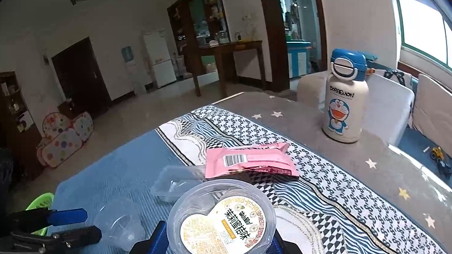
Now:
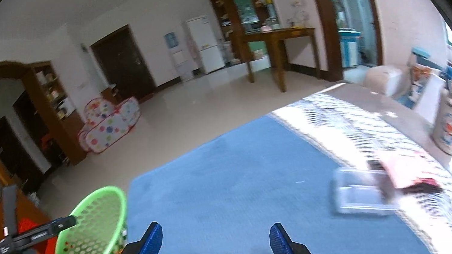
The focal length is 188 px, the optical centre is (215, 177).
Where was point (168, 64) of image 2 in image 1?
[123, 78]
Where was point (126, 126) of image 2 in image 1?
[79, 141]
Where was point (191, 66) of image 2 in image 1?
[145, 80]
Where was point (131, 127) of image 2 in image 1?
[84, 142]
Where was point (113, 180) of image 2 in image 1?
hidden
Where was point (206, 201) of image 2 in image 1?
[91, 196]
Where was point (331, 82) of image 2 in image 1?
[276, 92]
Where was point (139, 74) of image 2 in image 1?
[95, 87]
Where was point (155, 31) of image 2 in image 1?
[113, 45]
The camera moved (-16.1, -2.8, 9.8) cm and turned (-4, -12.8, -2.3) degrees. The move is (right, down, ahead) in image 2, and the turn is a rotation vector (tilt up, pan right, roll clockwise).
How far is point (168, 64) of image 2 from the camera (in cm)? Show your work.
Same point in image 1: (123, 78)
Lens distortion: too large to triangulate
Depth by eye: about 380.7 cm
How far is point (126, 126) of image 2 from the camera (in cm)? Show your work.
Same point in image 1: (79, 141)
Lens distortion: too large to triangulate
Depth by eye: about 257.2 cm
